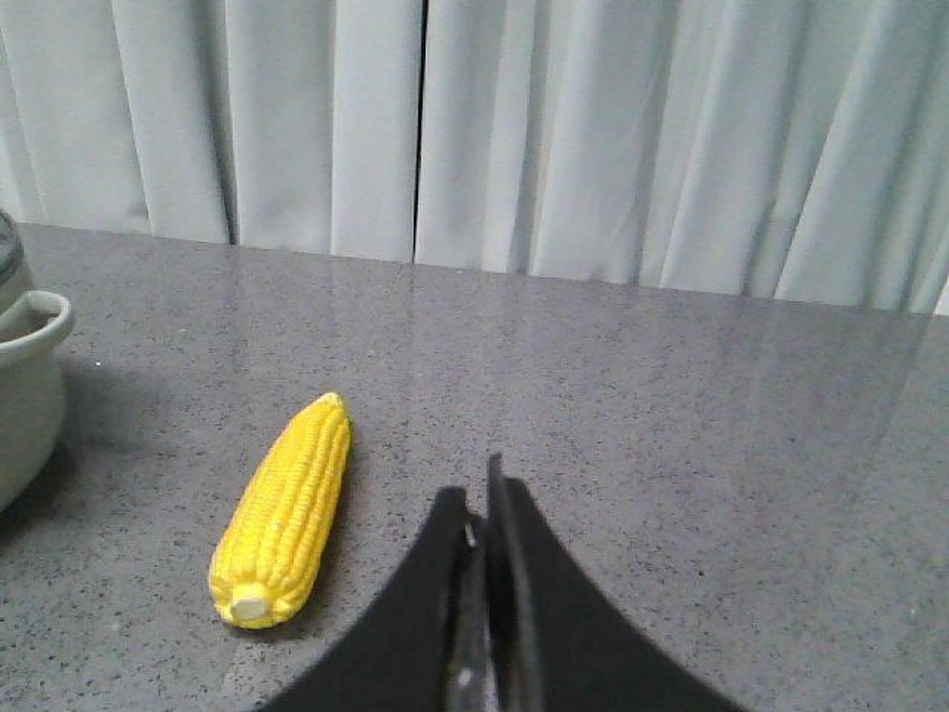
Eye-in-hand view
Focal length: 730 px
Suppose the lens faces south horizontally: is the pot seen at (34, 318) more to the east or west of the image centre?

east

If the photo were rotated 180 degrees, which side would the corn end up on, left or right?

right

